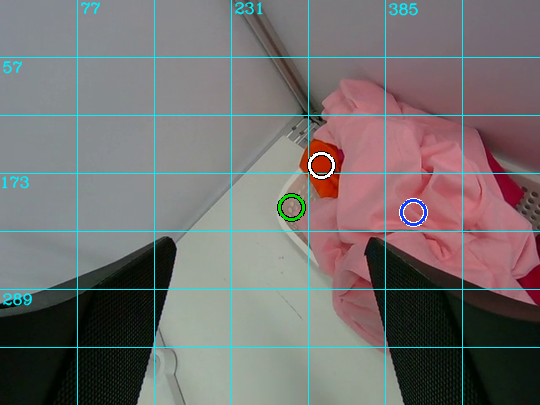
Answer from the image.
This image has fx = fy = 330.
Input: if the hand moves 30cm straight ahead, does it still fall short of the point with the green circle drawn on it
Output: Nope
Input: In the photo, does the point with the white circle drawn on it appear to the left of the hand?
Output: Nope
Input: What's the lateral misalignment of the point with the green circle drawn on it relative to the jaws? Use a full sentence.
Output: I need to move sideways to line up with the point with the green circle drawn on it, and the move is 2.9cm right.
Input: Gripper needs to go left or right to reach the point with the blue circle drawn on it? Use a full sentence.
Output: In this image, the point with the blue circle drawn on it sits on the gripper's right.
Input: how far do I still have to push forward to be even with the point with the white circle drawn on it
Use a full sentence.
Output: For the fingertips to be even with the point with the white circle drawn on it, the arm must advance 28.9cm.
